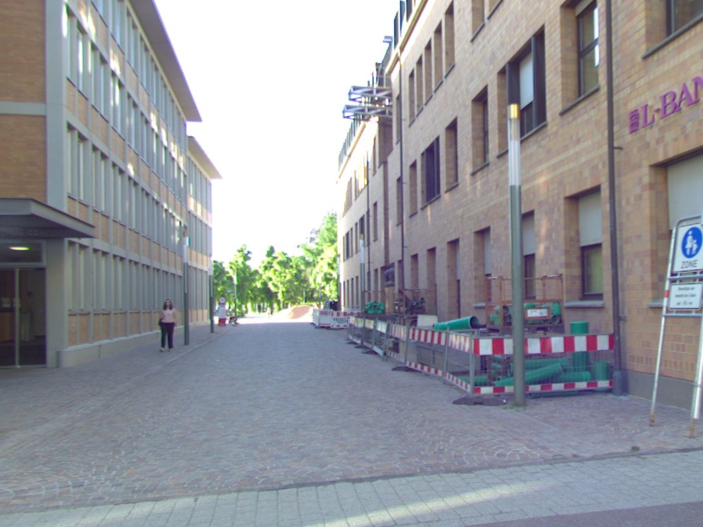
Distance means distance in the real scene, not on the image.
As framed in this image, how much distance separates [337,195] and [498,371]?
49.3m

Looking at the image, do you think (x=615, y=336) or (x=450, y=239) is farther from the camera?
(x=450, y=239)

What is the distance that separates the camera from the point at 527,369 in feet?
30.6

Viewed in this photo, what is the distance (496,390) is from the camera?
9683 millimetres

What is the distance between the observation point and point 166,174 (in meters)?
35.6

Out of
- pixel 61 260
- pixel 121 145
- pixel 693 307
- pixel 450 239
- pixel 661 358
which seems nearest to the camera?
pixel 693 307

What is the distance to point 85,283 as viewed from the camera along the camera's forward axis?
2057 centimetres

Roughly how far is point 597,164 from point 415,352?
6785 mm

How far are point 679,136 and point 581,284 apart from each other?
422 cm

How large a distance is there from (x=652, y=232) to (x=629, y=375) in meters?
2.31

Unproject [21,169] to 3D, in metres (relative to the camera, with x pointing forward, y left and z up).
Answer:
(18.31, 8.64, 2.40)

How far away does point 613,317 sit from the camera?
10.3 meters

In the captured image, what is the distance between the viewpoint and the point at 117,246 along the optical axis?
80.5ft

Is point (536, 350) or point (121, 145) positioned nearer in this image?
point (536, 350)

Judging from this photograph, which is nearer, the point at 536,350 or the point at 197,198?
the point at 536,350

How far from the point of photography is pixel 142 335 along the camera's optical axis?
28564 mm

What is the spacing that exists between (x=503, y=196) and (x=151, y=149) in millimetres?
20980

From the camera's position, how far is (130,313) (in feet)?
87.4

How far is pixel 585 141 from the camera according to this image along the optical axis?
11.3 metres

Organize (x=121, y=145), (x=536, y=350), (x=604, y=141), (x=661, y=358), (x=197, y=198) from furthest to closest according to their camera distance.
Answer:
1. (x=197, y=198)
2. (x=121, y=145)
3. (x=604, y=141)
4. (x=536, y=350)
5. (x=661, y=358)

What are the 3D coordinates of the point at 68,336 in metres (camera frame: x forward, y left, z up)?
(18.45, 7.61, -1.96)

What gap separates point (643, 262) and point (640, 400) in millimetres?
2094

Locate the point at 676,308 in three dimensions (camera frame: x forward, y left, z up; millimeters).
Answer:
(7317, -3955, -524)
